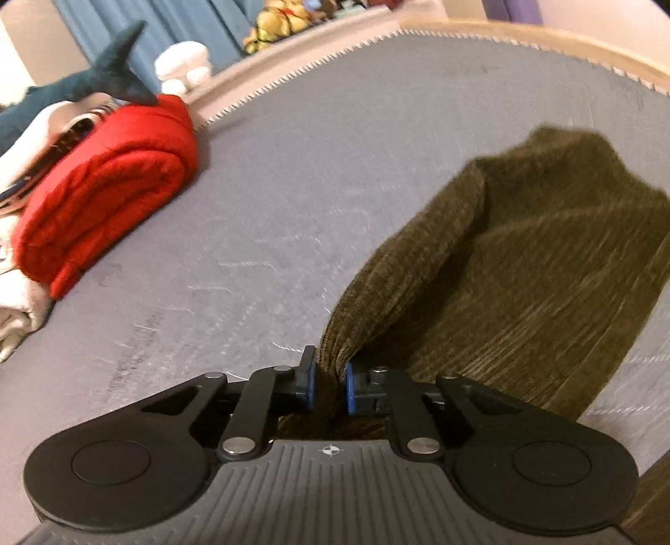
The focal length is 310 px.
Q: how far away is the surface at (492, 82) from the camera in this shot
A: 40.5 cm.
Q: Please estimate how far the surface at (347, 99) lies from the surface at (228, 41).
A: 132.8 cm.
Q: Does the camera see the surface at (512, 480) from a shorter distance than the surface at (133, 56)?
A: Yep.
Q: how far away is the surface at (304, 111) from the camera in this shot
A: 62.3 cm.
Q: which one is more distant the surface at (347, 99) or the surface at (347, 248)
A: The surface at (347, 99).
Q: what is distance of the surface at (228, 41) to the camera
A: 127.9 cm.
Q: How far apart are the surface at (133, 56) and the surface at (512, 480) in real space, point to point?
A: 206.0 cm.
